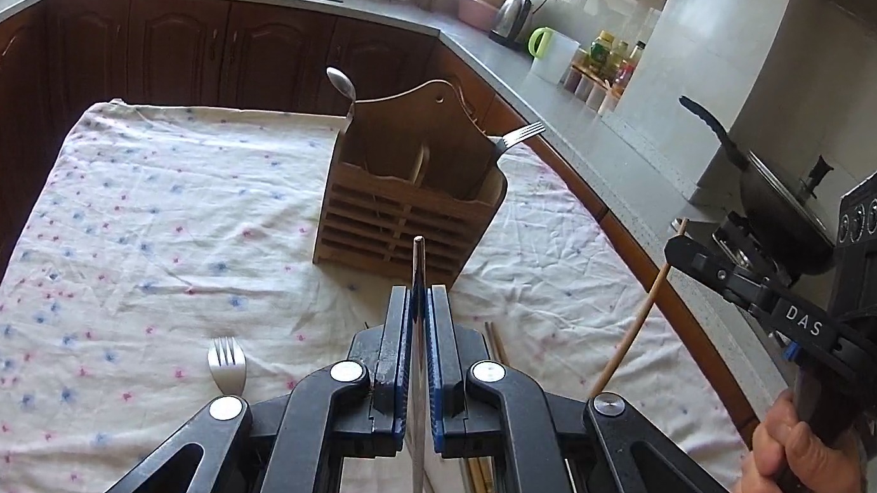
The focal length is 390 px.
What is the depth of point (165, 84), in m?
1.102
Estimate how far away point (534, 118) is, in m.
0.825
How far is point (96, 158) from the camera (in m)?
0.359
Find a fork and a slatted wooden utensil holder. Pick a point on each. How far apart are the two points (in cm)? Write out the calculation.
Fork: at (226, 360), depth: about 24.7 cm
Slatted wooden utensil holder: at (413, 177), depth: about 32.5 cm
Difference in the image plane: about 19.4 cm
Depth difference = 32.5 - 24.7 = 7.8 cm
Straight-line distance = sqrt(difference in the image plane^2 + depth difference^2) = sqrt(19.4^2 + 7.8^2) = 20.9 cm
